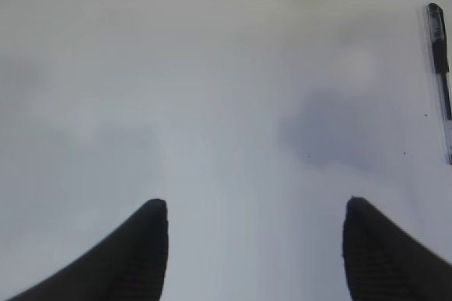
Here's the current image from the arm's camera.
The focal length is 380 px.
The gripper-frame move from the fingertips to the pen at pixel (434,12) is 16.9 cm right, 4.1 cm up and 27.4 cm forward.
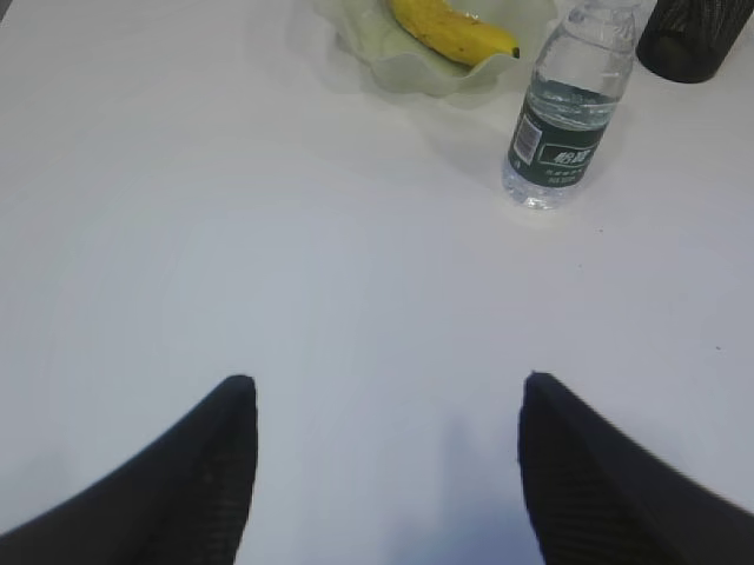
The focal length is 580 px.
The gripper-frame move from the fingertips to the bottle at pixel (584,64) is 12.2 cm right, 5.9 cm up and 27.3 cm forward.
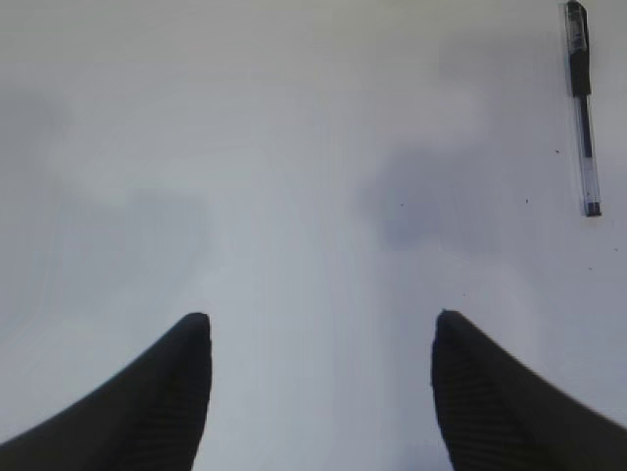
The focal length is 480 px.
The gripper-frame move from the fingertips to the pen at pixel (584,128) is 18.0 cm right, 1.2 cm up and 23.1 cm forward.
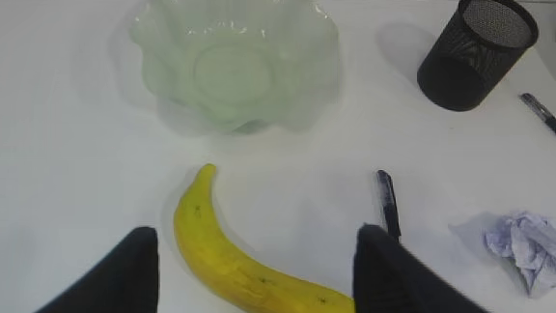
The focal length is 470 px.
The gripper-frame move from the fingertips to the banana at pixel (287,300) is 2.7 cm right, 17.7 cm down and 19.4 cm forward.
